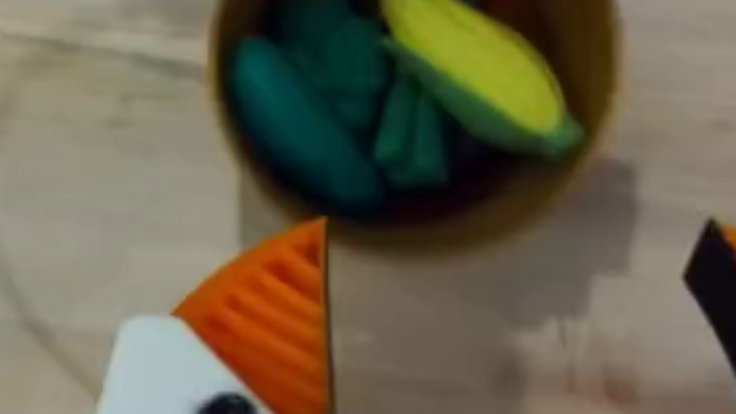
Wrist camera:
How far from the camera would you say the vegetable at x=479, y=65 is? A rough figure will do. 28 cm.
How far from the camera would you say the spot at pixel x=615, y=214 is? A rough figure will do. 35 cm.
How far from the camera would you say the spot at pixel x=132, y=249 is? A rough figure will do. 34 cm.
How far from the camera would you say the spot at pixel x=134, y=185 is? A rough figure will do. 34 cm.
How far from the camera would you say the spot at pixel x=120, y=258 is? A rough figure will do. 34 cm.
